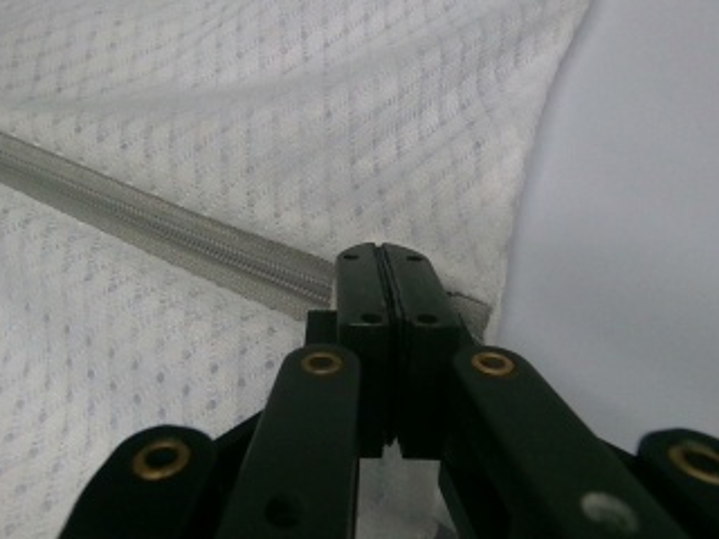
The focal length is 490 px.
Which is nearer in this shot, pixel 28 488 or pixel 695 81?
pixel 28 488

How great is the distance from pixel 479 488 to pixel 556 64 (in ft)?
0.39

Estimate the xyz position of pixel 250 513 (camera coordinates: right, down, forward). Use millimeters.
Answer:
(-10, 22, 44)

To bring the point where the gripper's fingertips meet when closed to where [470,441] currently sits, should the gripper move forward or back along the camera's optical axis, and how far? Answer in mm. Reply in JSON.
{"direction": "back", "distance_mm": 49}

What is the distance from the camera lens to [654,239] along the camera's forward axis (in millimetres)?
117

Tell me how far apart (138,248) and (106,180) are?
0.03 m

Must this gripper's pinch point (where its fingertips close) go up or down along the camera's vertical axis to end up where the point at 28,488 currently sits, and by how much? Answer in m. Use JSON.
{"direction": "down", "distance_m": 0.041}

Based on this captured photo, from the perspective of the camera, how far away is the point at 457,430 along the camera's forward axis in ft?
0.23

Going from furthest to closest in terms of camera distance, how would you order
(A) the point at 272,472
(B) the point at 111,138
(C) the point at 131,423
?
(B) the point at 111,138, (C) the point at 131,423, (A) the point at 272,472

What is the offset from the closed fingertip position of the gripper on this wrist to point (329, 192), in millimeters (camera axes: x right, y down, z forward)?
(-11, -27, 15)

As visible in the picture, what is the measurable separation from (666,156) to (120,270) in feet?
0.47

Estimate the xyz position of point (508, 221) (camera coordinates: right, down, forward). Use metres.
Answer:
(0.036, -0.012, 0.121)

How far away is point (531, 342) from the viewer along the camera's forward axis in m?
0.11

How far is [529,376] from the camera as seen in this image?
65 mm

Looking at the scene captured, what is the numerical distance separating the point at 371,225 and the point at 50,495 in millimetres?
92

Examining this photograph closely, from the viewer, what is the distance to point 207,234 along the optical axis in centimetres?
11.8

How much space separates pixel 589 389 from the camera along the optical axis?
0.10m

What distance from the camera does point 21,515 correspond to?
0.10m

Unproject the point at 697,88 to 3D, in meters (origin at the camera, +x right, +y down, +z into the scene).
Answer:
(0.091, -0.049, 0.136)

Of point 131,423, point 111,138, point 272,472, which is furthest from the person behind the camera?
point 111,138

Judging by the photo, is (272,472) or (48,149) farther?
(48,149)

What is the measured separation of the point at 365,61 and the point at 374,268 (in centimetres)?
8.0

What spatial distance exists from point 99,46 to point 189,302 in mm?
102

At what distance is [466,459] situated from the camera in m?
0.07

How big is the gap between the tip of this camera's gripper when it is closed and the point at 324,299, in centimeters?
1.4

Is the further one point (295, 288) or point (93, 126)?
point (93, 126)

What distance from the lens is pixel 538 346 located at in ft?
0.36
